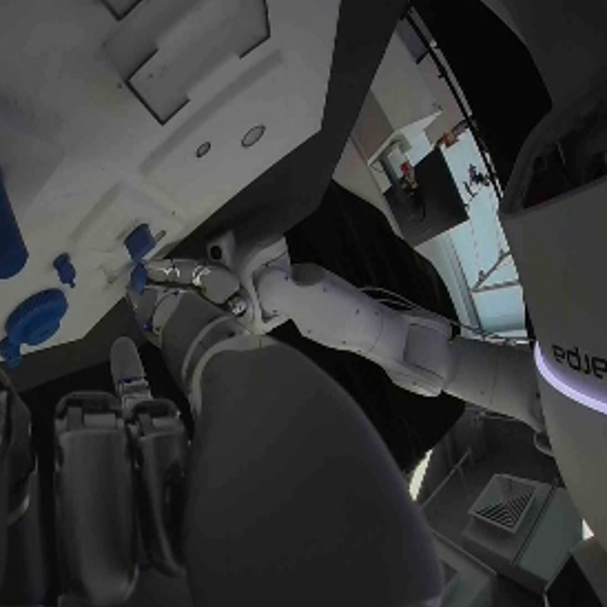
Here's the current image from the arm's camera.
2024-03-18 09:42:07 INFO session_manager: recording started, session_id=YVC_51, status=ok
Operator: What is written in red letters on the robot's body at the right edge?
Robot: The letters on the robot's body are dark, not red.
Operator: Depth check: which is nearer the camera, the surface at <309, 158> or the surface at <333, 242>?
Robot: the surface at <309, 158>
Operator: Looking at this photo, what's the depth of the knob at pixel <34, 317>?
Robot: 0.2 meters
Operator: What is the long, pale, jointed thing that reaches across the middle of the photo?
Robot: A robot arm
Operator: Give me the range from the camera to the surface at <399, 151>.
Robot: 1.7 meters
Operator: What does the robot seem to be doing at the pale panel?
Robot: Handling a small blue part
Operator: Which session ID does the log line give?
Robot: The log line gives the session ID as YVC_51.
